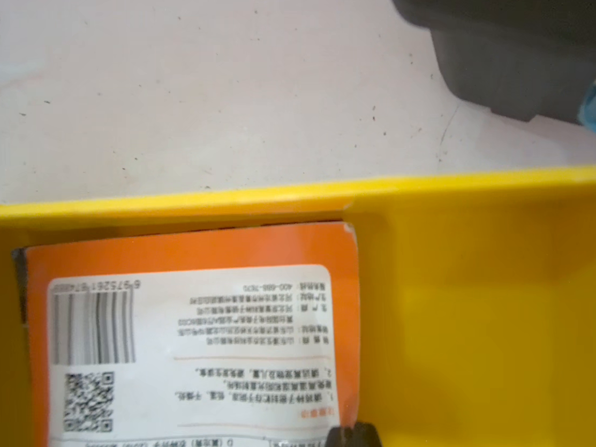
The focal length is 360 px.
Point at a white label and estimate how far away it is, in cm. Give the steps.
Pixel: (194, 399)
Endpoints: (50, 423), (337, 414)
Size in pixels = sqrt((337 - 50)**2 + (423 - 414)**2) = 287 px
Real size ~ 9.3 cm
Depth = focal length * real size / size in pixels = 360 * 9.3 / 287 = 11.7 cm
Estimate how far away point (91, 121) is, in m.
0.223
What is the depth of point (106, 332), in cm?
11.3
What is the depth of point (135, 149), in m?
0.214
